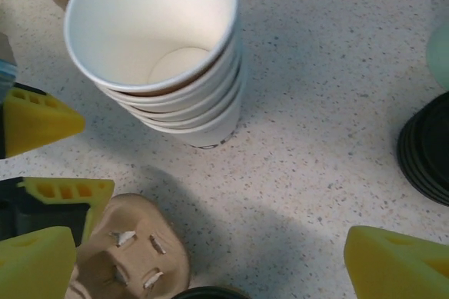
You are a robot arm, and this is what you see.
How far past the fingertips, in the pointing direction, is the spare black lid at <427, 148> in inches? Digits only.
5.1
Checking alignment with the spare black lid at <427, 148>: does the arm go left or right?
right
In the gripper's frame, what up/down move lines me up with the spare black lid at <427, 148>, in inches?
down 1.6
